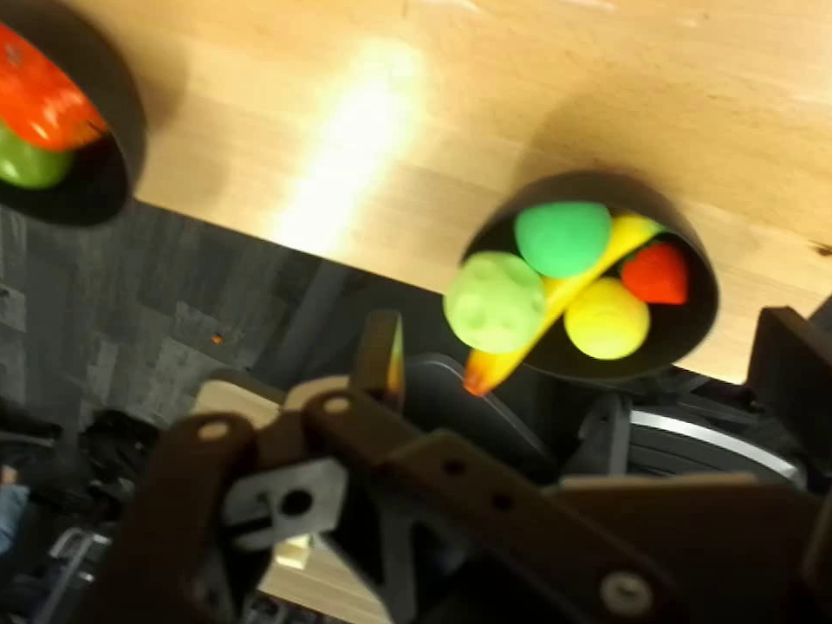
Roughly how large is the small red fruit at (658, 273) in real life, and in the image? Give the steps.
Physical span ≈ 4.5 cm
Opposite edges: (620, 273), (687, 273)
Span in pixels = 687 − 620 = 67 px
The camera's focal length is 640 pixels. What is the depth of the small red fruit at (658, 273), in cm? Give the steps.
Distance = focal length × physical span / span in pixels = 640 × 4.5 / 67 = 43.0 cm
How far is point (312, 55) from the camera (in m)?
0.402
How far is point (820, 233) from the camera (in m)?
0.404
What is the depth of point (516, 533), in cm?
7.4
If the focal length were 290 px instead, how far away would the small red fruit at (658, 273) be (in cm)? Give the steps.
Distance = focal length × physical span / span in pixels = 290 × 4.5 / 67 = 19.5 cm
